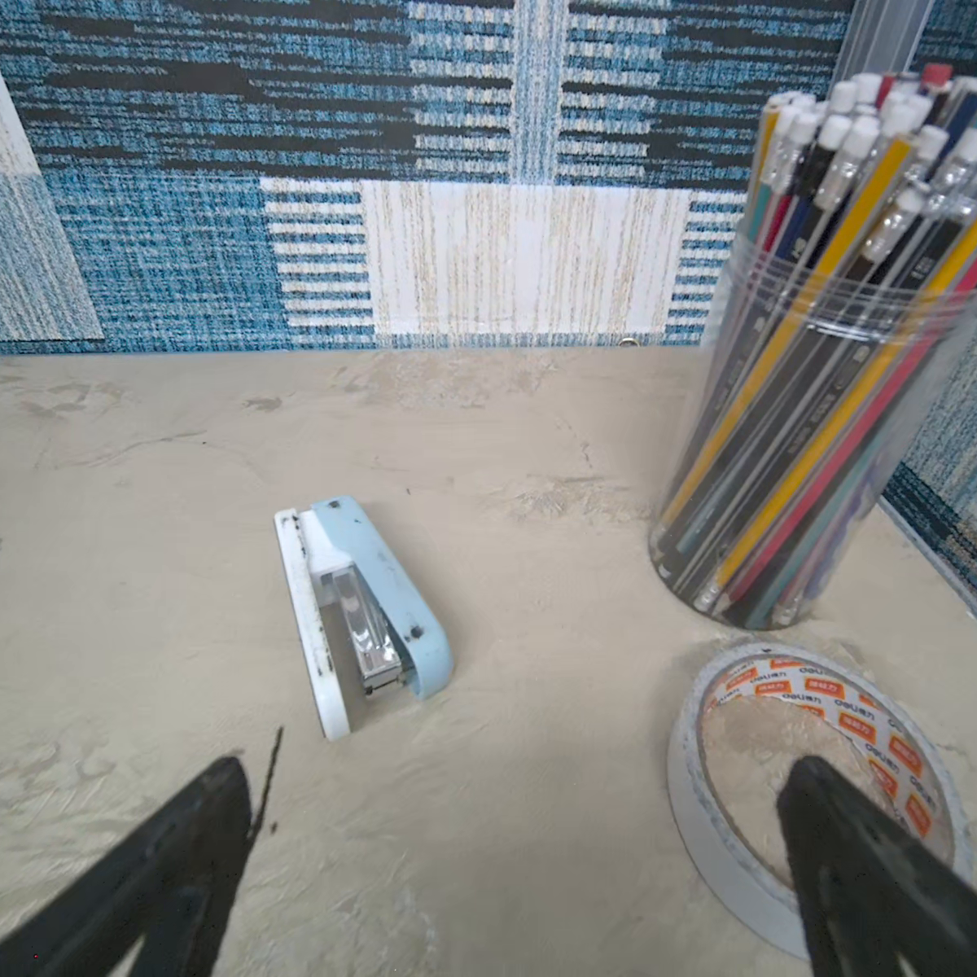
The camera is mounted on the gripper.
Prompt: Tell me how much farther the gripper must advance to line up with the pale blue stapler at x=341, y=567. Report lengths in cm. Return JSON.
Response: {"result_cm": 13.3}

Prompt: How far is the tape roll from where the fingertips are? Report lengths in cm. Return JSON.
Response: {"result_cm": 16.5}

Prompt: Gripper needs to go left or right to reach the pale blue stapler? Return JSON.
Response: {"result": "left"}

